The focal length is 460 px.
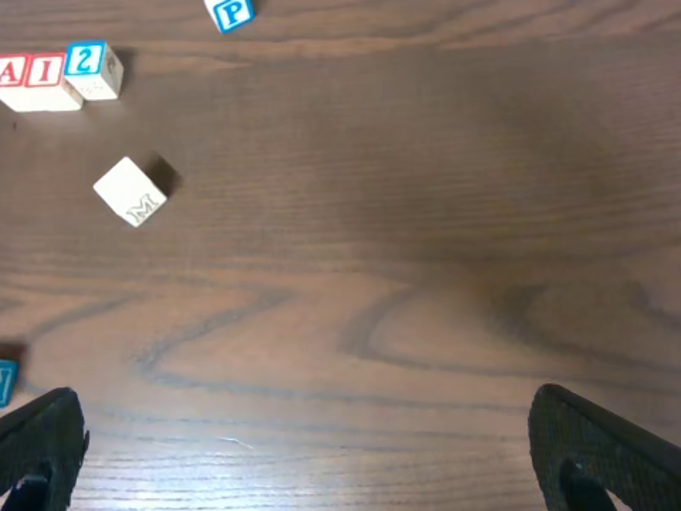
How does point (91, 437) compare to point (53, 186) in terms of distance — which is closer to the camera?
point (91, 437)

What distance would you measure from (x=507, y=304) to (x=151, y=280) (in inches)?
9.23

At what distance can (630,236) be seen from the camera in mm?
307

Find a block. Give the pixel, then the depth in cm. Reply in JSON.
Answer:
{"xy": [7, 74], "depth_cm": 31.9}

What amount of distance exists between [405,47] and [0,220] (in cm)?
33.1

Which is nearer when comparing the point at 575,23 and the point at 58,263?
the point at 58,263

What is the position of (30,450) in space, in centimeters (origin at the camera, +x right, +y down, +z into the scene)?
(-5.5, 3.4, 7.6)

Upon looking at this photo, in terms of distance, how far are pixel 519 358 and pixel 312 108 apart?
0.22 meters

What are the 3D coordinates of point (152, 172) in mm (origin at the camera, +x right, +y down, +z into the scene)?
(-139, -61, 329)

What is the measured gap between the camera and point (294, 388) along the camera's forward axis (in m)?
0.29

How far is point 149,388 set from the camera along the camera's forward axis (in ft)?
0.94

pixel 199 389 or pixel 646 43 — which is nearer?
pixel 199 389

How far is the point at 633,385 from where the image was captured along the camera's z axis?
283mm

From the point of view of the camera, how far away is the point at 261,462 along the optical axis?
0.901 feet

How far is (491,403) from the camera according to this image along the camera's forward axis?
282mm

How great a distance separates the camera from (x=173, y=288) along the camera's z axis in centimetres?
30.5

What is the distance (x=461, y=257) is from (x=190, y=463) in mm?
214

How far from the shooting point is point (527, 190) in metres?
0.32
